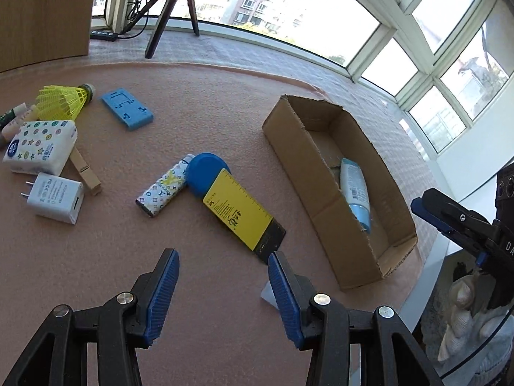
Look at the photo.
1. To push the white charger away from the bottle seen at <354, 190>, should I put my hand on the right or left side of the white charger, as seen from the camera?
right
2. Suppose the white charger is pushed on its right side, camera view. Does it slide toward the patterned lighter?
no
3. Does the bottle seen at <354, 190> miss out on being the less distant of it and the white charger from the lens?
yes
4. Suppose someone insists the bottle seen at <354, 190> is not farther from the camera than the white charger. Are they wrong or right?
wrong
5. Someone meant to say 'the right one' of the patterned lighter and the bottle seen at <354, 190>, as the camera sees them, but said 'the left one' by mistake. Which did they intend, the bottle seen at <354, 190> or the patterned lighter?
the bottle
